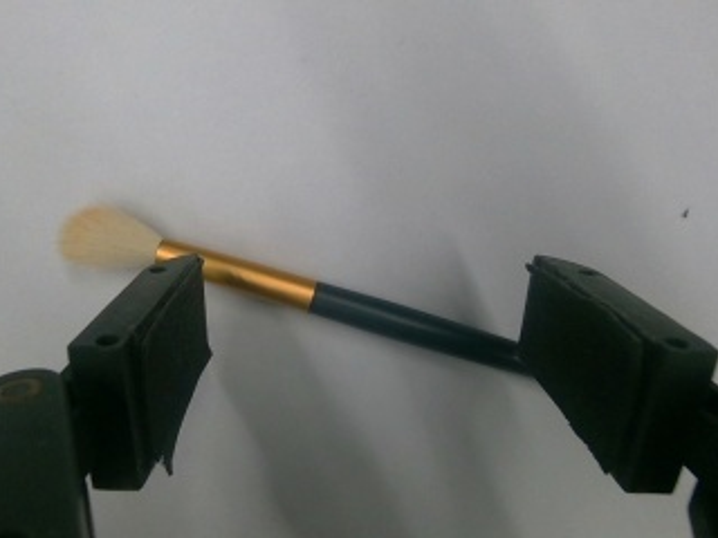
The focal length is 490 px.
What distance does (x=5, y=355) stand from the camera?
0.344 ft

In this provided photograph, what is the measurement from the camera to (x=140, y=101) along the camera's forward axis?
0.360ft

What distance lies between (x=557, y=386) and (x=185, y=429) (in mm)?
80

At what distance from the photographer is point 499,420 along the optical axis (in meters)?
0.119

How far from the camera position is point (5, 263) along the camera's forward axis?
10.5 cm

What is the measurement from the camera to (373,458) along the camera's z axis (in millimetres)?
115

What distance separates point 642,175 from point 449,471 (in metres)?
0.086

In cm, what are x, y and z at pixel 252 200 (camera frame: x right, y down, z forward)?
(-2.5, -1.6, 11.3)

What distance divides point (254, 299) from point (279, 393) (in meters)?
0.023

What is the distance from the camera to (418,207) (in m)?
0.118

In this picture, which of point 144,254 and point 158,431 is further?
point 144,254

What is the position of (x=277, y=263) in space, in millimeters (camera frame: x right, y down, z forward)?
(-19, -1, 113)

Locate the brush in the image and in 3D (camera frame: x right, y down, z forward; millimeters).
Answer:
(297, 294), at (-14, 6, 112)

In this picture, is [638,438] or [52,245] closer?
[638,438]

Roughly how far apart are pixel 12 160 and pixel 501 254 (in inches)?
4.59

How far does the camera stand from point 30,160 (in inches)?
4.18

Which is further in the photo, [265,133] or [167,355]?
[265,133]

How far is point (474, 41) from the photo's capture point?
0.394ft
